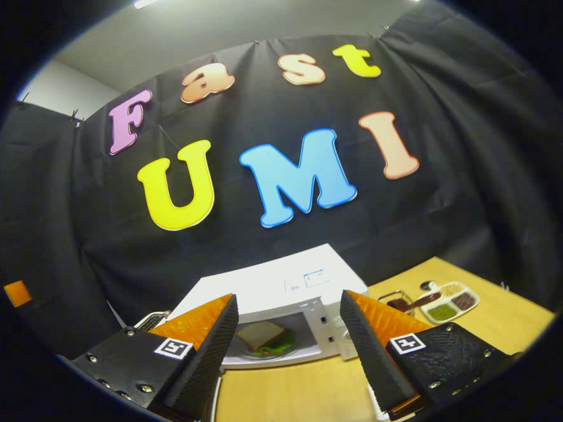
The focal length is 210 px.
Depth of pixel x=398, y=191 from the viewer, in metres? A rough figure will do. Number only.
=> 0.67
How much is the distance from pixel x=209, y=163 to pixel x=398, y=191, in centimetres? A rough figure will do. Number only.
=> 69
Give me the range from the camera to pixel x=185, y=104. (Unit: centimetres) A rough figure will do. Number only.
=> 63
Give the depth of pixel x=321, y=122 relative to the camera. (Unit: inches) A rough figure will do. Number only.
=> 26
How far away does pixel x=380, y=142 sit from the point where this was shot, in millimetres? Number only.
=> 674
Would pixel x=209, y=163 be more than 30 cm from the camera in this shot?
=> yep
